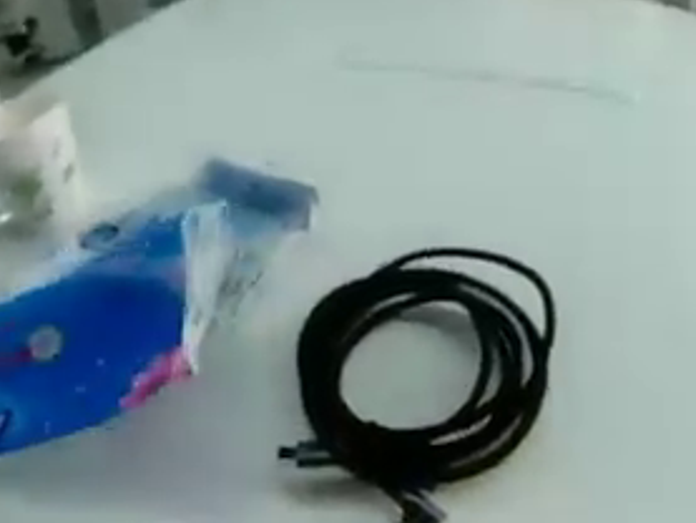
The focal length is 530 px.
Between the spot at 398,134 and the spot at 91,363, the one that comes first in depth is the spot at 91,363.
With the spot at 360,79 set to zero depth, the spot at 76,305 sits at -292 mm.
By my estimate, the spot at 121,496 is 178 mm from the camera.
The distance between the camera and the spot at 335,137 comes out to 390 mm.
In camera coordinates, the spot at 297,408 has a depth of 210 mm.
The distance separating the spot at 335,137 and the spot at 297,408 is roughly 236 mm.
